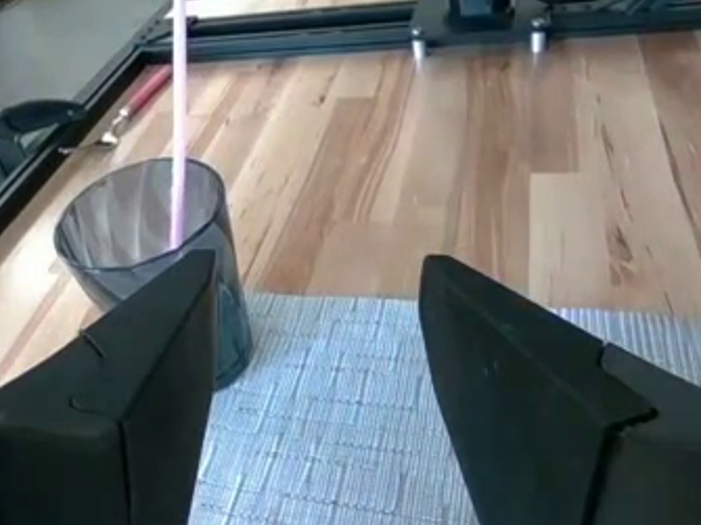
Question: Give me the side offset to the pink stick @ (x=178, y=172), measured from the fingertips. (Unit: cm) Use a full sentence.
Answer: The side offset from the fingertips to the pink stick @ (x=178, y=172) works out to 6.2 centimeters to the left.

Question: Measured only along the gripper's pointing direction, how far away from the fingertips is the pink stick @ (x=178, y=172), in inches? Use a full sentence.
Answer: Looking down the gripper's axis, the fingertips are behind the pink stick @ (x=178, y=172) by 10.2 inches.

